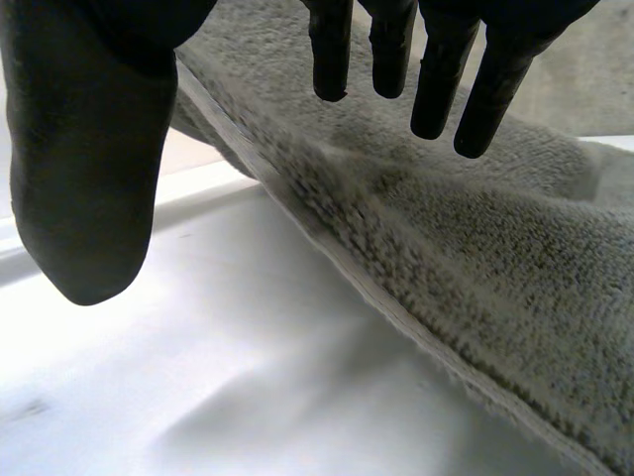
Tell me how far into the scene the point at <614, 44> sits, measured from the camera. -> Depth: 50.4 cm.
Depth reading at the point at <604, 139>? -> I'd estimate 52.7 cm.
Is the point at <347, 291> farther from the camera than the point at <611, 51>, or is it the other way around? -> The point at <611, 51>, it's more distant.
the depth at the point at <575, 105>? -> Somewhere near 55.1 cm.
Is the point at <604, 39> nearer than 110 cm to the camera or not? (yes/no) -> Yes.
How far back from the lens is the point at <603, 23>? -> The depth is 50.4 cm.
